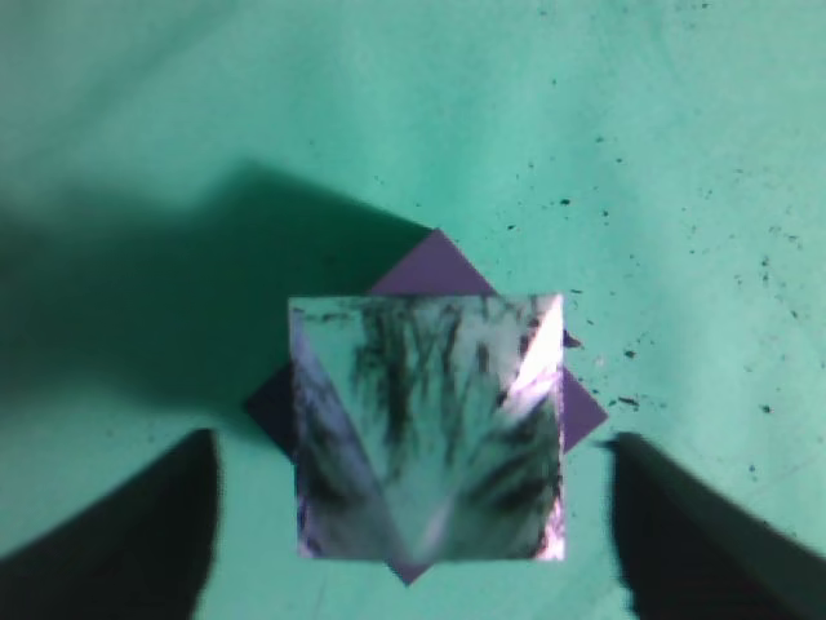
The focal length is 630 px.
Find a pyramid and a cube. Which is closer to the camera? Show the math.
Pyramid: at (426, 426), depth ~ 11.8 cm
Cube: at (434, 266), depth ~ 15.8 cm
Compare the depths: 11.8 < 15.8
Closer to the camera: pyramid
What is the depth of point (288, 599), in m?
0.217
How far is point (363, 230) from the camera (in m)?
0.211
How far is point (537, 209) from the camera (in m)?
0.209
